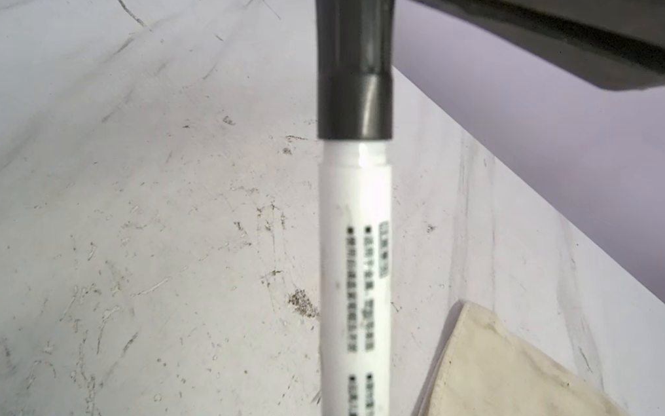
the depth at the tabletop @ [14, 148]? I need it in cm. The tabletop @ [14, 148] sits about 29.2cm away.
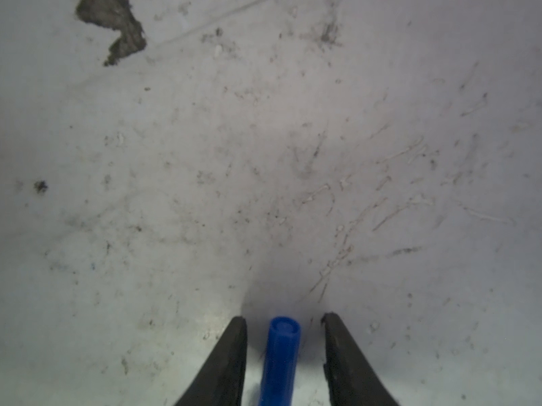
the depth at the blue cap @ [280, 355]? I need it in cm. The blue cap @ [280, 355] sits about 9.0cm away.
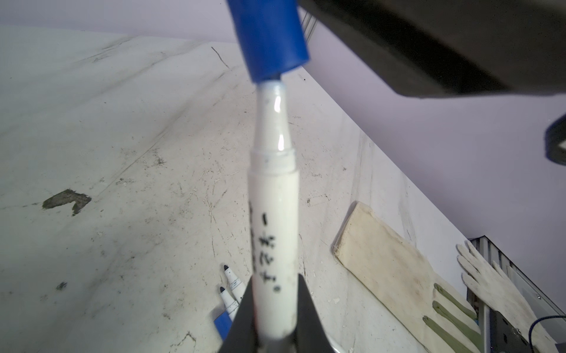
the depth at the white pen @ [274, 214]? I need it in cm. The white pen @ [274, 214] sits about 5.4cm away.
